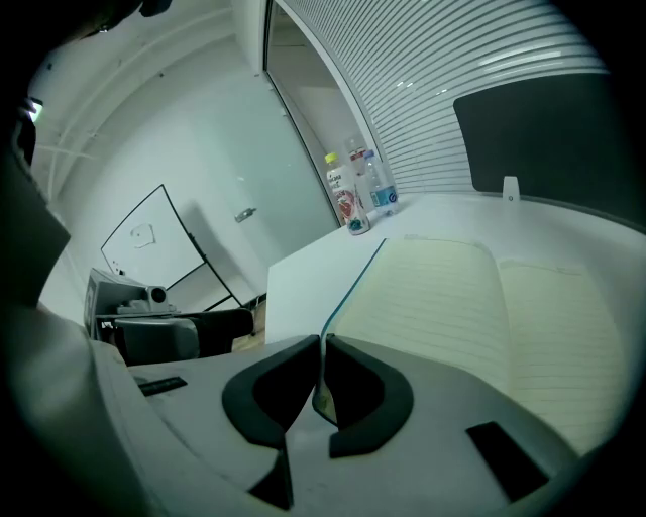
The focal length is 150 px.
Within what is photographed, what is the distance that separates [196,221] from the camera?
1.325 m

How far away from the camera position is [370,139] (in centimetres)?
53.5

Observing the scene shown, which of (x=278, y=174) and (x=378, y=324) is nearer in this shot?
(x=378, y=324)

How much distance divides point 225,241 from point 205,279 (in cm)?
44.6

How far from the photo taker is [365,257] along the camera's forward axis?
0.936ft

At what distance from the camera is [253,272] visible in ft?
5.444

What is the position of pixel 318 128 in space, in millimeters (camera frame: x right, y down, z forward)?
(-61, -1449, 1428)

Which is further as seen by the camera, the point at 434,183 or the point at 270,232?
the point at 270,232

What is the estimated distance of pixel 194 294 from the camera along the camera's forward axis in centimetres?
132.5

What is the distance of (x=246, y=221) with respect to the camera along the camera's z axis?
4.339 ft

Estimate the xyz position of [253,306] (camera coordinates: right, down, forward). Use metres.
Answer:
(-0.860, 0.609, 1.737)

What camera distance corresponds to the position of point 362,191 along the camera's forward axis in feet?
5.572

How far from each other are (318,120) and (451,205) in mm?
1829

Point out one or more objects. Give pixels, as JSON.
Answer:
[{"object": "dark panel", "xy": [544, 141]}]

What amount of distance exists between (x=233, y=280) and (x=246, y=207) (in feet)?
2.824

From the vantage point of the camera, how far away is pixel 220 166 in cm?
111.7

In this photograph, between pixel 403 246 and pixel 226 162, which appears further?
pixel 226 162

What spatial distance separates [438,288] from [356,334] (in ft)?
0.364
